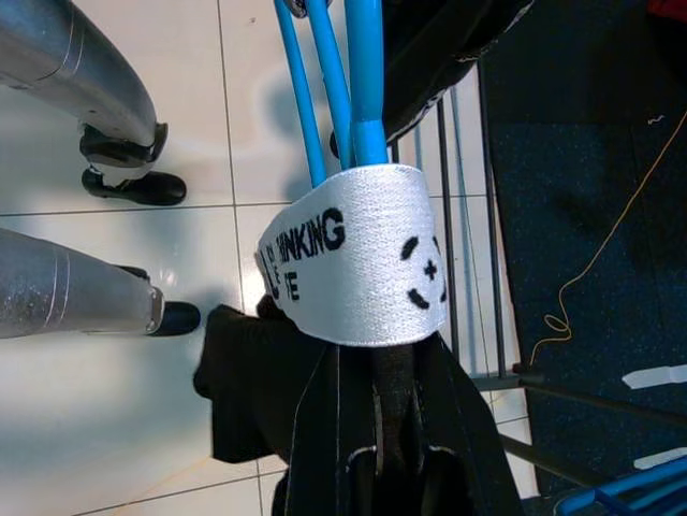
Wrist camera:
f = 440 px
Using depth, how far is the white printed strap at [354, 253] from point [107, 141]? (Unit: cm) 50.0
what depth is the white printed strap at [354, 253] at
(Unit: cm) 7.3
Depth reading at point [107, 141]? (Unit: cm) 48.0
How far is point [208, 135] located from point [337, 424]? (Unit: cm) 76.6
